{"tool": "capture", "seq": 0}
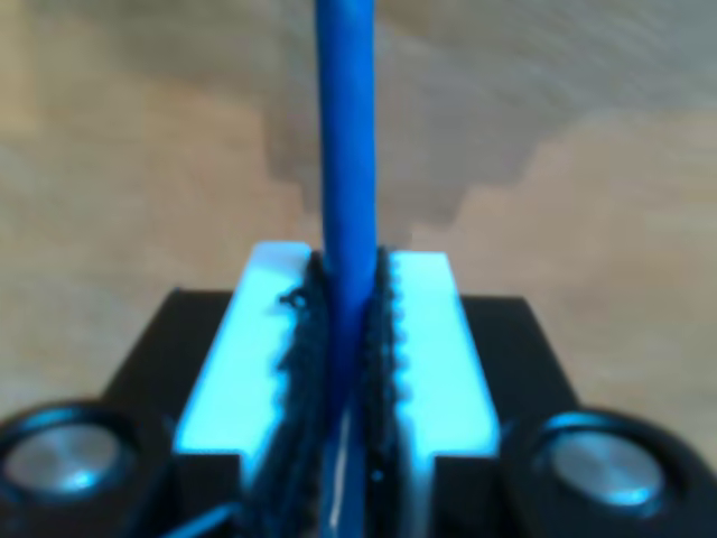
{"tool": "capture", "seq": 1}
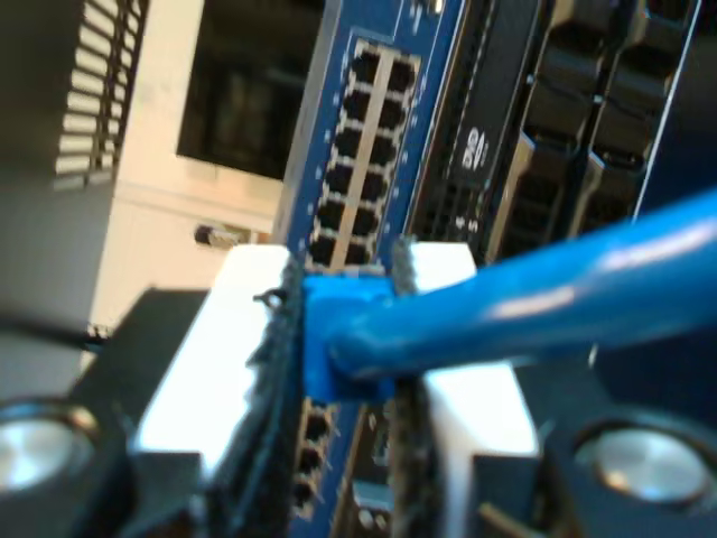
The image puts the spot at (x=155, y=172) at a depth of 279.0 cm.
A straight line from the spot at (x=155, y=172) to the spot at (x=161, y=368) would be 287.1 cm long.
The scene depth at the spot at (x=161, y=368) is 7.3 cm.
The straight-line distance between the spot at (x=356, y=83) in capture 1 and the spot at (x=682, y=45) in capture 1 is 12.3 cm.
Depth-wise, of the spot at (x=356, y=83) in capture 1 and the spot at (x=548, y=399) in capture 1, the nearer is the spot at (x=548, y=399) in capture 1.
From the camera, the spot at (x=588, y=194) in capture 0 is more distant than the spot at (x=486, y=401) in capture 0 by 9.6 cm.
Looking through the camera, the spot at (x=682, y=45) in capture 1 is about 25.8 cm away.
